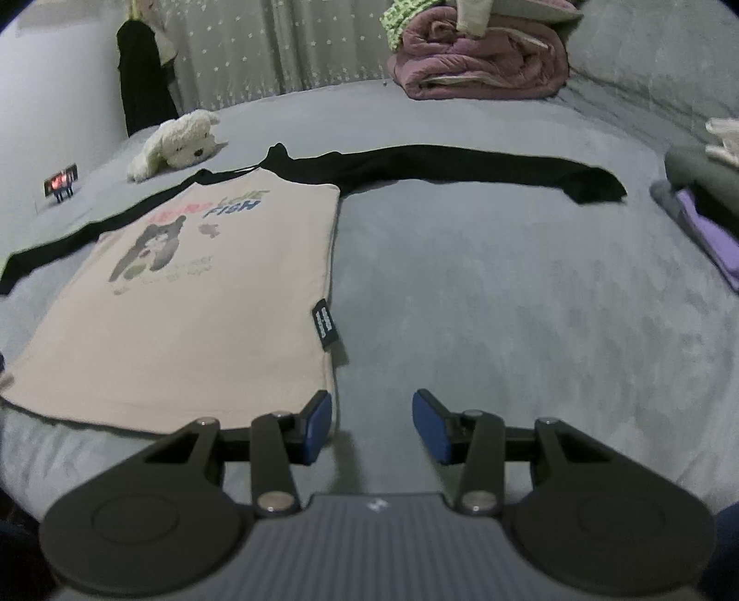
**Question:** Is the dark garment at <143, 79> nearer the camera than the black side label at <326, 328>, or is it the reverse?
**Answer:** the black side label

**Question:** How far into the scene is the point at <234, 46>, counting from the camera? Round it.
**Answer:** 1.75 metres

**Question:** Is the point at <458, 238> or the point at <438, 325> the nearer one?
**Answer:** the point at <438, 325>

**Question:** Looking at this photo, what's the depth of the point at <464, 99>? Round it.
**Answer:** 0.80 metres

